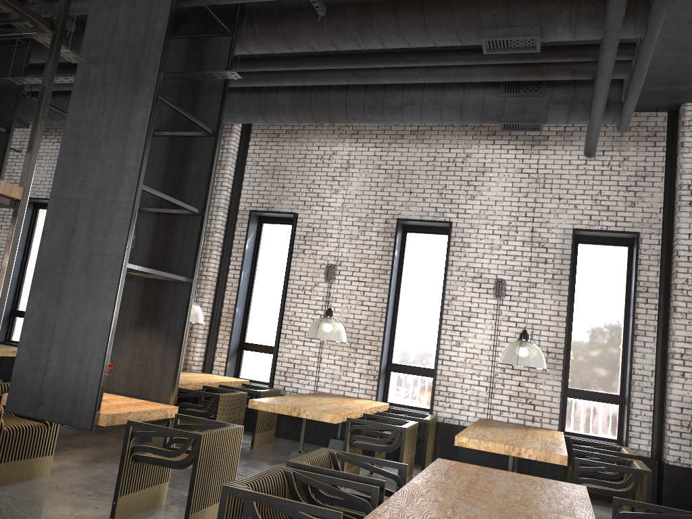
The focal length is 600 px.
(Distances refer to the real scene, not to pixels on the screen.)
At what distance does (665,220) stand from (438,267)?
3011 mm

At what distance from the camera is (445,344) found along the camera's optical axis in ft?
27.0

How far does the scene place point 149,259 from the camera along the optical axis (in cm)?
563

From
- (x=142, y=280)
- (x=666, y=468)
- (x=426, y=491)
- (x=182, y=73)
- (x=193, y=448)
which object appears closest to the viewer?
(x=426, y=491)

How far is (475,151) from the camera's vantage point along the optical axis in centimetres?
860

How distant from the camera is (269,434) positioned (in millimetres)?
8104

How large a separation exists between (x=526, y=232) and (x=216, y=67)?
465cm

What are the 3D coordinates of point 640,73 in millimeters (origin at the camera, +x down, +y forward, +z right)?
(-1601, 5539, 2720)

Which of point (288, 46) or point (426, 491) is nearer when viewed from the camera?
point (426, 491)

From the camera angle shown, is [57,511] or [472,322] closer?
[57,511]

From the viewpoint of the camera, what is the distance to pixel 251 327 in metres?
9.54

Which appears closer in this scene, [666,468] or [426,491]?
[426,491]

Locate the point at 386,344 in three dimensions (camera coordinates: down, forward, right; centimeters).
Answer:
(139, 852, 57)

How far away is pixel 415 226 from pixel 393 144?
1.28 meters

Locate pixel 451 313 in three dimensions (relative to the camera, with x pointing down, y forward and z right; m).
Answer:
(0.92, 8.27, 1.46)

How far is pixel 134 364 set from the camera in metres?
5.47

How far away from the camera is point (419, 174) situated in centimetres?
881

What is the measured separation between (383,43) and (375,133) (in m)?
3.51

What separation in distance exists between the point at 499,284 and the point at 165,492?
4.94m

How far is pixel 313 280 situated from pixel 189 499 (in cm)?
505

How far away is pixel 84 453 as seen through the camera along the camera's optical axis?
246 inches

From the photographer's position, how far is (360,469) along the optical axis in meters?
7.27

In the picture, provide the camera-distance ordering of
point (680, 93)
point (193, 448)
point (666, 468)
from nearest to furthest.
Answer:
point (193, 448) → point (666, 468) → point (680, 93)
